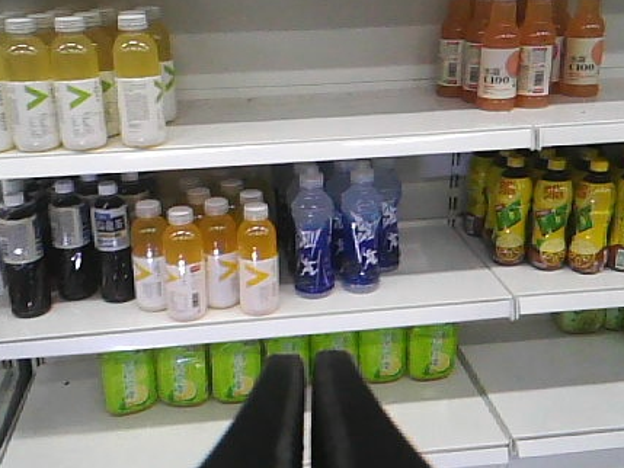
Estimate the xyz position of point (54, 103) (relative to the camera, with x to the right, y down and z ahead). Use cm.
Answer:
(-36.1, -18.3, 100.6)

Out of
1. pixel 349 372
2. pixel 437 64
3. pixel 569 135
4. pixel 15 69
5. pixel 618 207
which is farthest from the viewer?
pixel 437 64

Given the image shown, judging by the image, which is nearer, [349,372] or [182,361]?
[349,372]

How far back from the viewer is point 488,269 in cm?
131.6

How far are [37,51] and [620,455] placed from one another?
1.177 metres

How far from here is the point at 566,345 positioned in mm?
1533

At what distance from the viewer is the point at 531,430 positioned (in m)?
1.297

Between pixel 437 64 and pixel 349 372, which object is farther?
pixel 437 64

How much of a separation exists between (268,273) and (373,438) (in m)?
1.067

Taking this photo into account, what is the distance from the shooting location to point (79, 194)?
119.7cm

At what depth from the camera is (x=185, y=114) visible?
122.4cm

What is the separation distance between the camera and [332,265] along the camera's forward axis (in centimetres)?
124.0

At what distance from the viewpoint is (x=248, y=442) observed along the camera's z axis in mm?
87

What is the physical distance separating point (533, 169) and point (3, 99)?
2.870 feet

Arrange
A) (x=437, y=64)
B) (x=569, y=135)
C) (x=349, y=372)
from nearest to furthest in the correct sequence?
1. (x=349, y=372)
2. (x=569, y=135)
3. (x=437, y=64)

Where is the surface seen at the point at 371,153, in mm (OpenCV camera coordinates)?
(90, -122, 1084)

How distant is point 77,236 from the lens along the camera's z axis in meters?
1.188

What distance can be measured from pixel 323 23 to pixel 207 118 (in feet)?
0.978

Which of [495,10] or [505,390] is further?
[505,390]

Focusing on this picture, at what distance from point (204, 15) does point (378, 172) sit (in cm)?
41.9

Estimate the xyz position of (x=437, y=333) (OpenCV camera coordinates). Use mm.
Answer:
(237, 190, 1370)

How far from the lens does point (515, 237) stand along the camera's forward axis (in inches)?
51.23

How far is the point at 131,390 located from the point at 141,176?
0.393 m
